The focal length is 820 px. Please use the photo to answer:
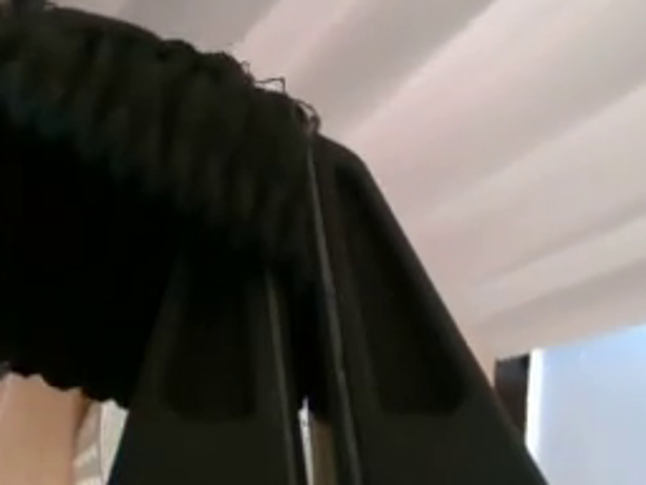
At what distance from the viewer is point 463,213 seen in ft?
3.70

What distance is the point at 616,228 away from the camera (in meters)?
1.09

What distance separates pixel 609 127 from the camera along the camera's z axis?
2.895 feet

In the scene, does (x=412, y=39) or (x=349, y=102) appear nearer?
(x=412, y=39)

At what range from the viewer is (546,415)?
4.658ft

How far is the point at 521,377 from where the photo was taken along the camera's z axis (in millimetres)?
1504

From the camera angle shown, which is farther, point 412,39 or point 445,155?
point 445,155

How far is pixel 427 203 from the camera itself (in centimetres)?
110.8

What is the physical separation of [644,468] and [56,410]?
822mm

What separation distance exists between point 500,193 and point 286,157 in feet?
3.22

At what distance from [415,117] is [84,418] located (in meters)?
0.64

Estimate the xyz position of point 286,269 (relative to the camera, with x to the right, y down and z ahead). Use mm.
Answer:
(-4, 3, 95)

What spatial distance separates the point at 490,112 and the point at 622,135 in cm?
13.5

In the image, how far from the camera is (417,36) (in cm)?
77.7

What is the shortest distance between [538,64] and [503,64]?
3.2 cm

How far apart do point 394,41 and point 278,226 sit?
2.410 feet

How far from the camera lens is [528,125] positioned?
0.90 m

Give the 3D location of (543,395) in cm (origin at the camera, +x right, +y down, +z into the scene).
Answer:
(36.1, 25.1, 143.3)

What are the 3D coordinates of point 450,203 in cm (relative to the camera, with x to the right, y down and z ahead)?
(16.3, -5.2, 109.9)

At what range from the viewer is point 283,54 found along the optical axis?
86.8cm
